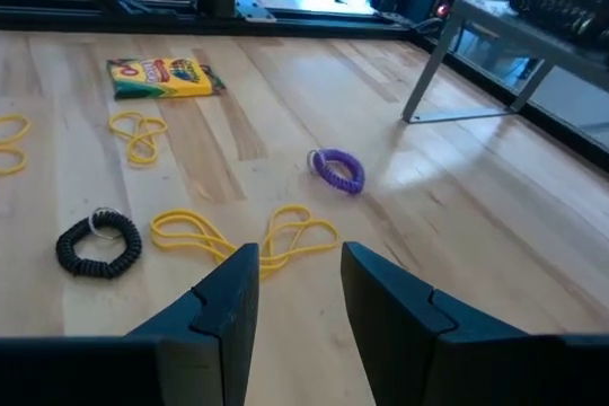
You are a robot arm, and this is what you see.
How far in front of the end effector tip, along its axis, is the purple coil near <321, 157>?
Options: 224mm | 117mm | 427mm

224mm

Figure out the distance from the fingertips to the yellow-and-green crayon box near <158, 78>.
Options: 654mm | 339mm | 176mm

339mm

Along the viewing direction, how far away is the black coil near <80, 266>?
Options: 103mm | 452mm | 216mm | 944mm

216mm

If I want the fingers aimed exactly at the black coil near <80, 266>, how do I shift them without going forward?
Options: right by 124mm and down by 56mm | right by 124mm and up by 56mm | left by 124mm and down by 56mm | left by 124mm and up by 56mm

left by 124mm and down by 56mm

In order to align with the purple coil near <321, 157>, should the arm translate left or right?
Options: right | left

right

